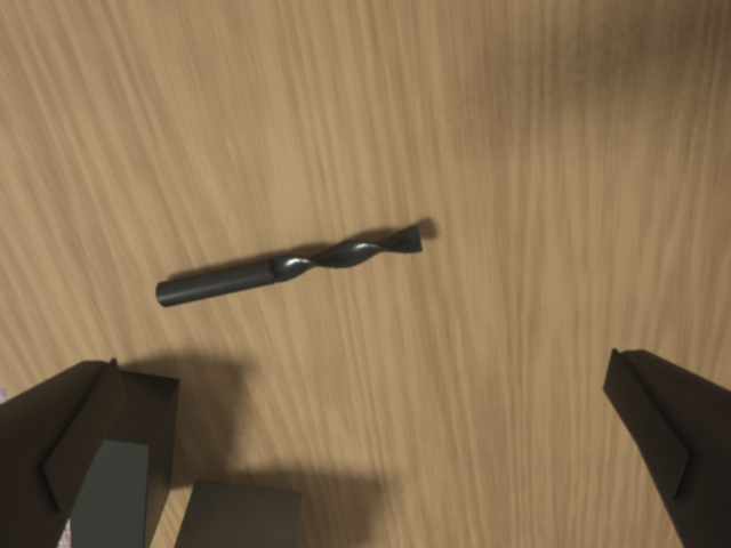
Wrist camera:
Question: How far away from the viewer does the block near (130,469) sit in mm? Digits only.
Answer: 219

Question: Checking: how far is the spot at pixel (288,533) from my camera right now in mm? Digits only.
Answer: 262

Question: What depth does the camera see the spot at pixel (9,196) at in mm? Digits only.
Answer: 210

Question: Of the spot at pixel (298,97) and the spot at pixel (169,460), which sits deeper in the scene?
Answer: spot at pixel (169,460)

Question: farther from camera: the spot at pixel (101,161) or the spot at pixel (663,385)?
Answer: spot at pixel (101,161)

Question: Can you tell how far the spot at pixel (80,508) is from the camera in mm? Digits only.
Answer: 228

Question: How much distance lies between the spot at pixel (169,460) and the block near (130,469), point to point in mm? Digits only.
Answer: 47

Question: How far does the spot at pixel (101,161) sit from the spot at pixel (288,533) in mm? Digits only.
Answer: 190

